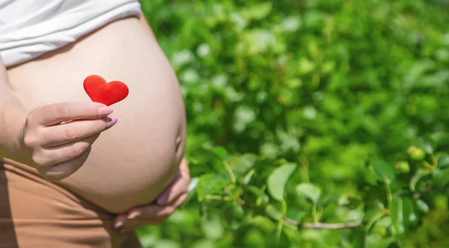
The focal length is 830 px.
Planning a pinch grasp: is the green leaf at pixel (280,180) narrower than the 5 centimetres finger gap? Answer: Yes
between the green leaf at pixel (280,180) and the red heart which is further from camera Answer: The green leaf
how big is the red heart lengthwise Answer: 4.2 centimetres
The green leaf at pixel (280,180): how long? Answer: 5.1 centimetres
